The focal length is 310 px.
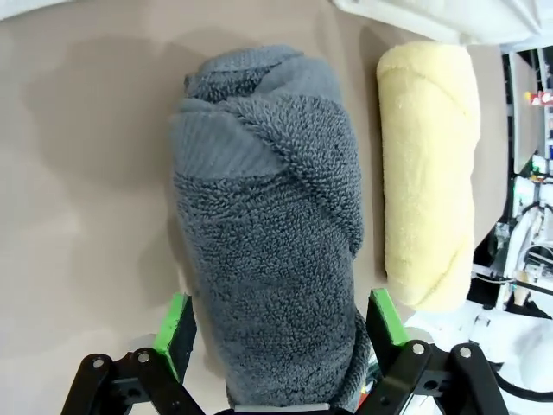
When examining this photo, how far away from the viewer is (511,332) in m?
0.46

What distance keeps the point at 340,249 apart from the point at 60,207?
120 mm

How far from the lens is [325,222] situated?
0.11 meters

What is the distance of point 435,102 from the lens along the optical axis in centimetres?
18.3

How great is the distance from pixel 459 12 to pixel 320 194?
222 mm

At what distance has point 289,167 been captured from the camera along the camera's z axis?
0.307 feet

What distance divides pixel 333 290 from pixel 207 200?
5.8 cm

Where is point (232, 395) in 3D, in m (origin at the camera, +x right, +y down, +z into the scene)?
(-0.022, 0.095, 0.143)

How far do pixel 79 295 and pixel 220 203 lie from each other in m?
0.09

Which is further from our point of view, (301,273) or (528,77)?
(528,77)

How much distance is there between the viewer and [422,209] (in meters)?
0.21

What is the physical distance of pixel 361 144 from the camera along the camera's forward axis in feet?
0.75

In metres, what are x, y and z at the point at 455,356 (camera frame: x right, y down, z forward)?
(0.058, 0.047, 0.082)

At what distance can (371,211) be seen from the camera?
0.811 ft

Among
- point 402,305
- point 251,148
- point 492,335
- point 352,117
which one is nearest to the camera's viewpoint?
point 251,148

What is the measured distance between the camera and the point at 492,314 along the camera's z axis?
512mm

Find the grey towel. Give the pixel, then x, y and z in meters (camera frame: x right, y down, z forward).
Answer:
(269,233), at (-0.002, 0.007, 0.102)

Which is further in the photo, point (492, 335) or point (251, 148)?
point (492, 335)
